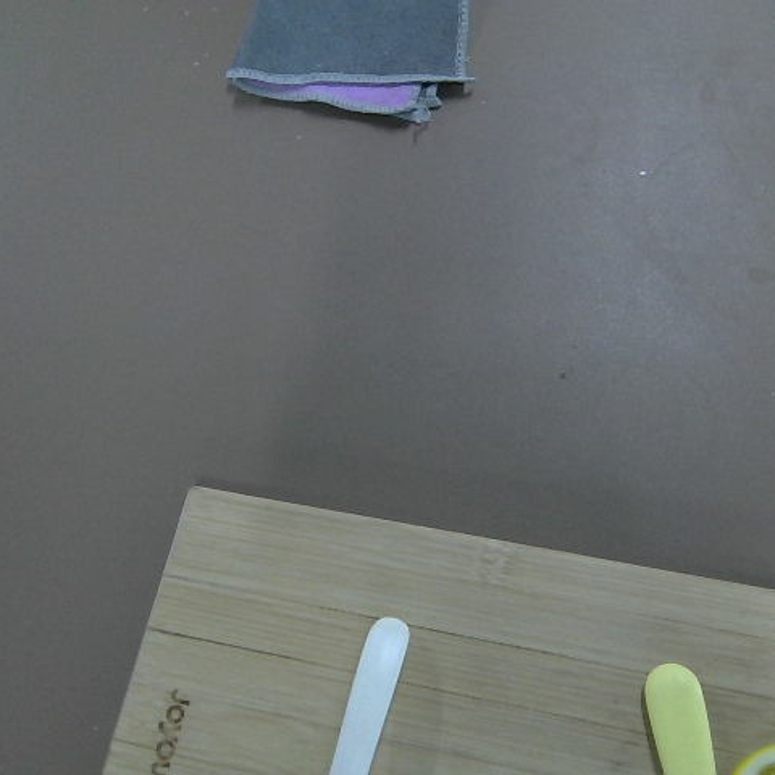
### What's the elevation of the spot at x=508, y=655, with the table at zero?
~1.8 centimetres

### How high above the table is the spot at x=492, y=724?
~1.8 centimetres

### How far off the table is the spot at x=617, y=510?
~0.0 centimetres

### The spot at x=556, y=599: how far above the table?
~1.8 centimetres

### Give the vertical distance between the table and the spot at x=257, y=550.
~1.8 centimetres

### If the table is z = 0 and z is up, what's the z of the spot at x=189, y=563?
~1.7 centimetres

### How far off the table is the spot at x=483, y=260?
~0.0 centimetres

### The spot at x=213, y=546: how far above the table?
~1.8 centimetres

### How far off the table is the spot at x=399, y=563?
~1.8 centimetres

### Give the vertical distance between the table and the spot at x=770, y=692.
~1.8 centimetres

